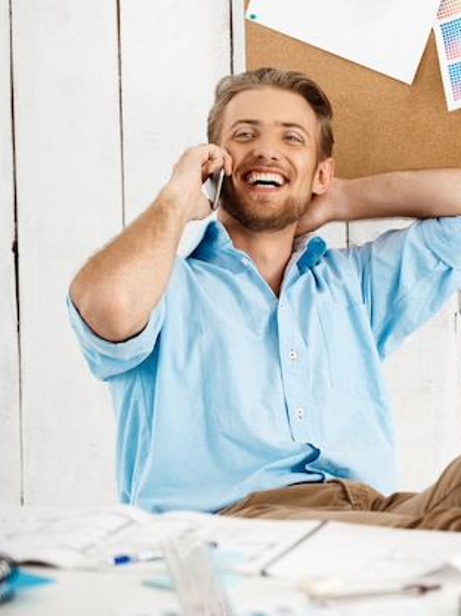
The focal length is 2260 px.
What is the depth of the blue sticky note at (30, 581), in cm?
220.1
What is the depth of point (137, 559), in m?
2.260
